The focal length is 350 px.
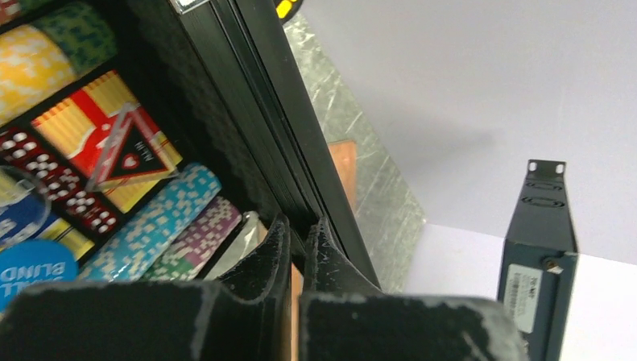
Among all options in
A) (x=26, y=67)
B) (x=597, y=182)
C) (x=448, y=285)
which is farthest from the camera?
(x=448, y=285)

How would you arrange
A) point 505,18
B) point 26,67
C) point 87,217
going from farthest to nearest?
point 505,18, point 87,217, point 26,67

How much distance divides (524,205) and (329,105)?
0.310 m

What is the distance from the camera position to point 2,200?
8.47 inches

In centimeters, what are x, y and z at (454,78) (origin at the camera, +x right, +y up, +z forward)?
(18.5, 13.8, 46.9)

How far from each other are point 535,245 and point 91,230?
0.323m

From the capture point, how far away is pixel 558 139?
0.487 m

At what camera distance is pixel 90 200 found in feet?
0.840

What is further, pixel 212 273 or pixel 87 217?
pixel 212 273

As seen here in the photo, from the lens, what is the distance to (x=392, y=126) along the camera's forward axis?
633 mm

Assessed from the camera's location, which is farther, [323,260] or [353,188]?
[353,188]

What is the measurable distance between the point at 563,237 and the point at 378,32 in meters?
0.321

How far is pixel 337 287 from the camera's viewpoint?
78 mm

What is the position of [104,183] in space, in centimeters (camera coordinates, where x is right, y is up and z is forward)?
(-16.0, -0.2, 25.8)

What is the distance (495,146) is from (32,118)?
586 mm

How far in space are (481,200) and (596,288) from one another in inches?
12.66

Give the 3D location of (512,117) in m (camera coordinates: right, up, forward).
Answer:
(0.276, 0.090, 0.490)

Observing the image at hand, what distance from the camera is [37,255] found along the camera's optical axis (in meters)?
0.225

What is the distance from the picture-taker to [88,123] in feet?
0.814

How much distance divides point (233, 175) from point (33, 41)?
158 millimetres

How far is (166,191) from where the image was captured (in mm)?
300

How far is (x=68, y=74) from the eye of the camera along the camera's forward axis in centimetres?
22.2

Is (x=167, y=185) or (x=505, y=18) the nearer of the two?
(x=167, y=185)
